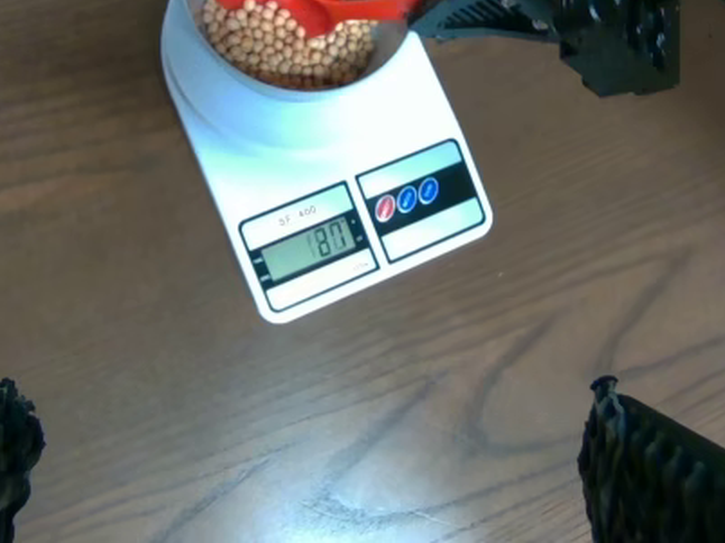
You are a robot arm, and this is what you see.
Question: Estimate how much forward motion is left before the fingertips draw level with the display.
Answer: 0.226 m

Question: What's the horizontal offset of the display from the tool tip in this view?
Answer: 0.004 m to the right

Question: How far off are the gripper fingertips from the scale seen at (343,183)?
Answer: 0.251 m

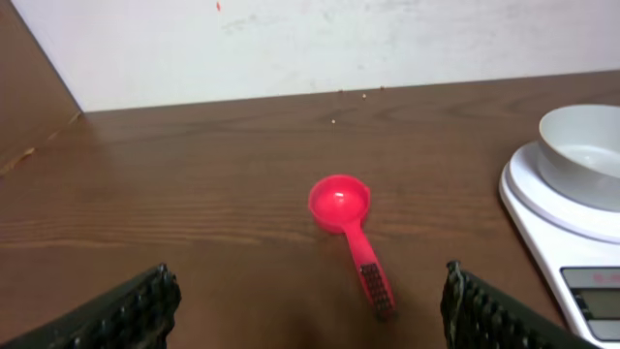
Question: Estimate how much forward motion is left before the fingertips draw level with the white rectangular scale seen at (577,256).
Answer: 0.133 m

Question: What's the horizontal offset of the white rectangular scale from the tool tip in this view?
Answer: 0.222 m to the right

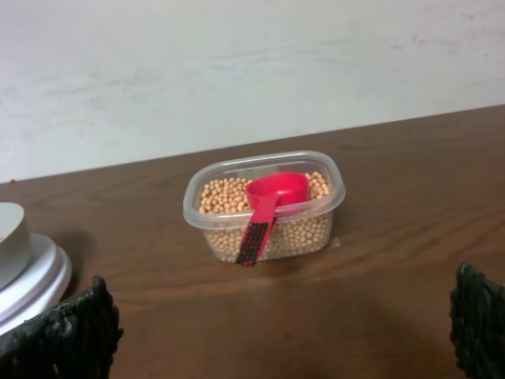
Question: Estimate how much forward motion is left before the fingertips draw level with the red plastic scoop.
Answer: 0.256 m

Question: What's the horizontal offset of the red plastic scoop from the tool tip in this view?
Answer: 0.015 m to the right

